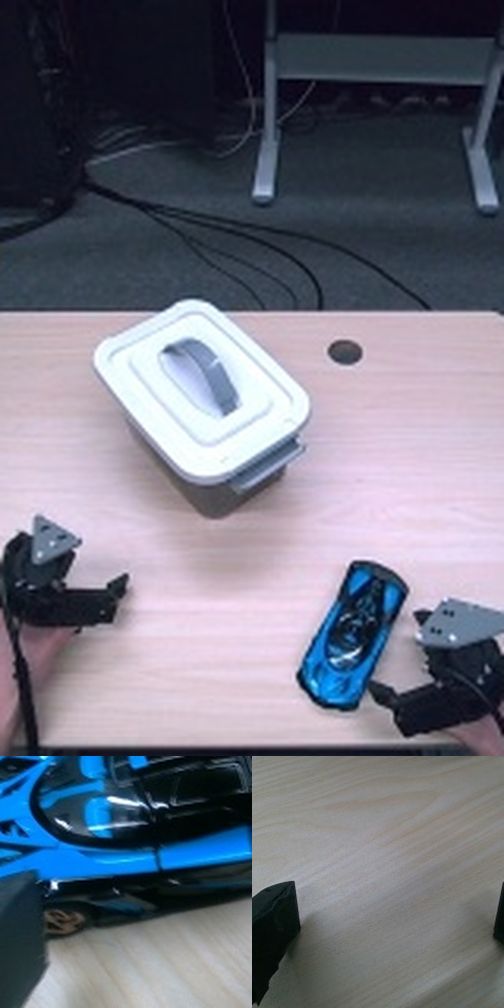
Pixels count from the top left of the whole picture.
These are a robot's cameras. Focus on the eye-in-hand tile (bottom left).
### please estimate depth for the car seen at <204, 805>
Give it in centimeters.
The depth is 8.6 cm.

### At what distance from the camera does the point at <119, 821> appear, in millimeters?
Maybe 90 mm.

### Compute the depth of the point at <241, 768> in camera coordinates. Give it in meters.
It's about 0.086 m away.

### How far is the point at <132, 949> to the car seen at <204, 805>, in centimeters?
I get 4.9 cm.

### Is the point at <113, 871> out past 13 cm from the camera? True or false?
False

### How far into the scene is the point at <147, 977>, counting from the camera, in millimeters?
Approximately 112 mm.

